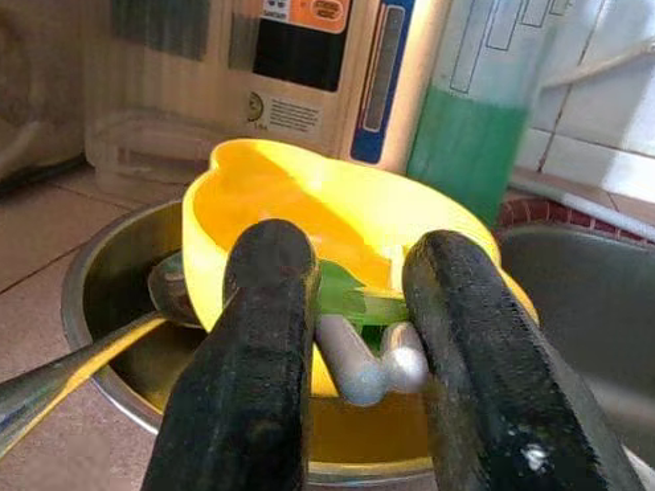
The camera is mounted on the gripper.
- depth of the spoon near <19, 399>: 9.7cm.
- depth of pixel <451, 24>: 27.3cm.
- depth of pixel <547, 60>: 27.6cm.
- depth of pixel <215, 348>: 6.7cm.
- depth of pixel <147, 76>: 29.9cm.
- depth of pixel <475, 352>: 6.7cm.
